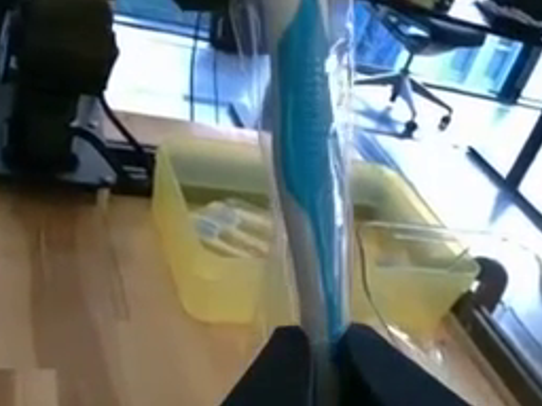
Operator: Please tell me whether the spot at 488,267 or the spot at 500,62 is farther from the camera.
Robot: spot at 500,62
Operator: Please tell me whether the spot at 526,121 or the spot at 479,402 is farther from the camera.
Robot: spot at 526,121
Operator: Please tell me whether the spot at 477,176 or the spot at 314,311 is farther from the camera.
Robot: spot at 477,176
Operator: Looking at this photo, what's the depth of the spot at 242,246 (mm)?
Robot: 590
